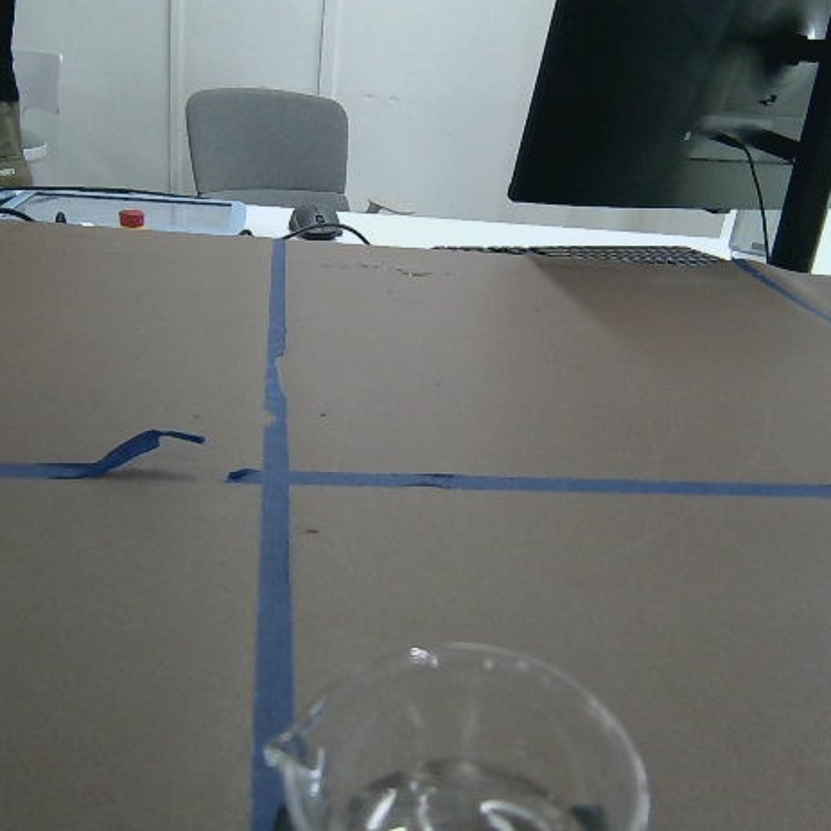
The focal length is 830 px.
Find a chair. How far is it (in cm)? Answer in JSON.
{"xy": [266, 151], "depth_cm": 213.5}
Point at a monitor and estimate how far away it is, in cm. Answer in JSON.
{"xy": [699, 79], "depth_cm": 75.9}
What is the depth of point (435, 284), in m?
0.60
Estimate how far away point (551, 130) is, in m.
0.72
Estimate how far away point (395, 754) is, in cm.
19.2
